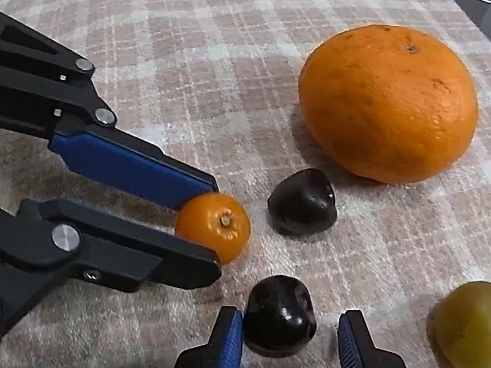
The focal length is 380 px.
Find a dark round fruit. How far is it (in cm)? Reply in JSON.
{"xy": [279, 317], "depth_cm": 11.0}
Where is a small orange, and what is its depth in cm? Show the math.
Position in the image: (211, 220)
Edges: (185, 204), (246, 243)
Size in pixels = sqrt((246 - 185)^2 + (243 - 204)^2) = 72 px
True size ≈ 2.3 cm
Distance = focal length * true size / size in pixels = 380 * 2.3 / 72 = 12.1 cm
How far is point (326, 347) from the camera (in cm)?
12.9
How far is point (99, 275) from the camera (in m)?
0.086
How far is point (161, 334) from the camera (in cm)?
12.3
